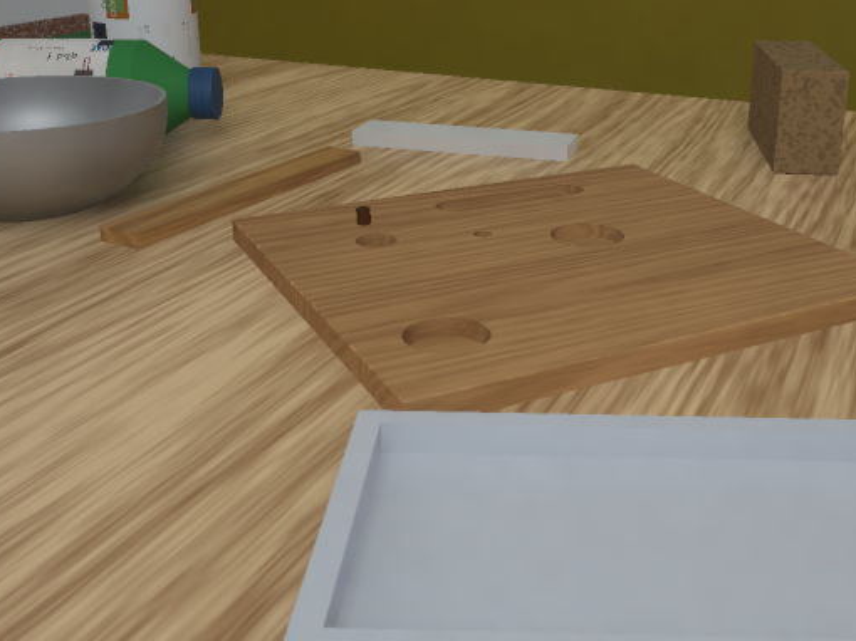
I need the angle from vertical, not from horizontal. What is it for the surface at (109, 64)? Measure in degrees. ~43 degrees.
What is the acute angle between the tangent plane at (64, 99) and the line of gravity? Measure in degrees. ~9 degrees.
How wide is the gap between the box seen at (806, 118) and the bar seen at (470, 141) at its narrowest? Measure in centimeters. ~11 cm.
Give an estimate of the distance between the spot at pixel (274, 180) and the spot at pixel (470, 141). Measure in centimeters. ~13 cm.
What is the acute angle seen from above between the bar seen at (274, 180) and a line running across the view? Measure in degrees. ~58 degrees.
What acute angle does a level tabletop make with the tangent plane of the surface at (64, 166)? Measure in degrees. ~73 degrees.
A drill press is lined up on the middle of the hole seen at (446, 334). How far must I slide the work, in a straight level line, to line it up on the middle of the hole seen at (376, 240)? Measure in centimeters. ~10 cm.
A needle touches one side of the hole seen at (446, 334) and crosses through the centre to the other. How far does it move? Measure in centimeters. ~3 cm.
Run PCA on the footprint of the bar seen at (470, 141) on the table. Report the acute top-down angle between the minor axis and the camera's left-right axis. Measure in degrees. ~71 degrees.
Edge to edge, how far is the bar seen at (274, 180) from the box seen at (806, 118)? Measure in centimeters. ~23 cm.
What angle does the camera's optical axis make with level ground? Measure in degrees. ~23 degrees.
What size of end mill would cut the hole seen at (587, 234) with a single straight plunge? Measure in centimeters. ~3 cm.
